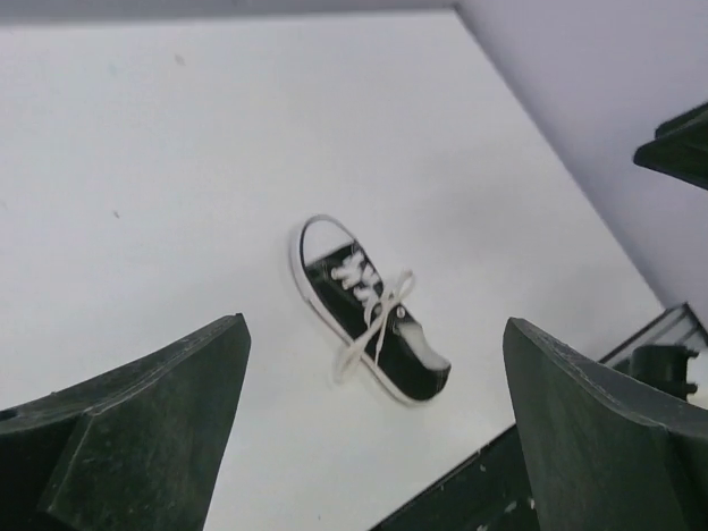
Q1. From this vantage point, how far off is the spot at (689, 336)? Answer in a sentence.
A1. From the viewpoint of this photo, the spot at (689, 336) is 77 cm away.

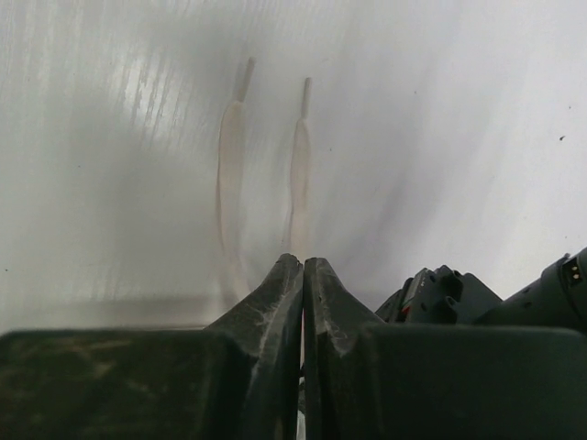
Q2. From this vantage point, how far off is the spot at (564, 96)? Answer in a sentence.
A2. From the viewpoint of this photo, the spot at (564, 96) is 28 cm away.

